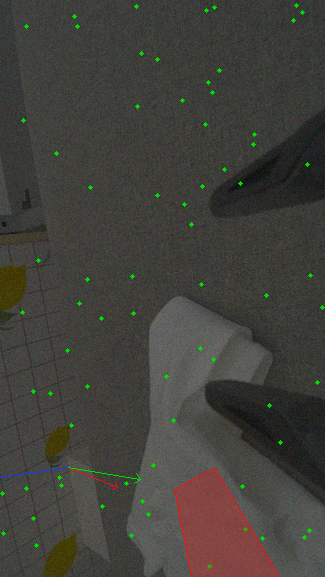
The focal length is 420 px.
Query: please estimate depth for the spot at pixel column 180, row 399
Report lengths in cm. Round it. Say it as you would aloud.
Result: Nineteen centimetres.
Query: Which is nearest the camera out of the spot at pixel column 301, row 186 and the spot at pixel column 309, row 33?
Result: The spot at pixel column 301, row 186.
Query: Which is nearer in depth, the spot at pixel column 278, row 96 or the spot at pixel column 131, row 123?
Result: The spot at pixel column 278, row 96.
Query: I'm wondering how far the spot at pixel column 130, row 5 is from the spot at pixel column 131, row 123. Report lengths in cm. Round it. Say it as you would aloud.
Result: Six centimetres.
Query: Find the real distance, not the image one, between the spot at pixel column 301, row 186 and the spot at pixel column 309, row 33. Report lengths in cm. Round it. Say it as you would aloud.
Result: Twelve centimetres.
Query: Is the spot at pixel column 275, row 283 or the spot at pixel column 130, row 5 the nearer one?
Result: The spot at pixel column 275, row 283.
